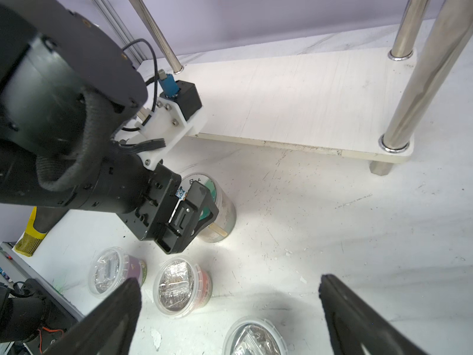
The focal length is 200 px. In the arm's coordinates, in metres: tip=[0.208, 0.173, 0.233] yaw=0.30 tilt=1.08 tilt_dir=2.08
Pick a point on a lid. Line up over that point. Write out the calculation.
Lid: pixel (252, 337)
Spot straight below the gripper: (286, 303)
Offset right in the picture ≈ -0.033 m
Offset up in the picture ≈ -0.030 m
Picture right, in the arm's axes = (cos(yaw), sin(yaw)) = (cos(0.30), sin(0.30)) = (0.955, 0.296)
Picture up, in the arm's axes = (-sin(yaw), cos(yaw)) = (-0.296, 0.955)
Move = offset right · picture right + offset up · picture up = -0.033 · (0.955, 0.296) + (-0.030) · (-0.296, 0.955) = (-0.023, -0.038) m
Goal = tip + move = (0.208, 0.173) + (-0.023, -0.038) = (0.185, 0.135) m
Distance to move = √((-0.023)² + (-0.038)²) = 0.044 m
Lined up before the move (within 0.02 m)? 0.044 ≥ 0.02, so no
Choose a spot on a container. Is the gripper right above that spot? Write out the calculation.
Container: pixel (114, 265)
Spot straight below the gripper: (286, 303)
Offset right in the picture ≈ -0.252 m
Offset up in the picture ≈ 0.047 m
Picture right, in the arm's axes = (cos(yaw), sin(yaw)) = (cos(0.30), sin(0.30)) = (0.955, 0.296)
Picture up, in the arm's axes = (-sin(yaw), cos(yaw)) = (-0.296, 0.955)
Move = offset right · picture right + offset up · picture up = -0.252 · (0.955, 0.296) + 0.047 · (-0.296, 0.955) = (-0.255, -0.030) m
Goal = tip + move = (0.208, 0.173) + (-0.255, -0.030) = (-0.047, 0.143) m
Distance to move = √((-0.255)² + (-0.030)²) = 0.257 m
Lined up (within 0.02 m)? 0.257 ≥ 0.02, so no
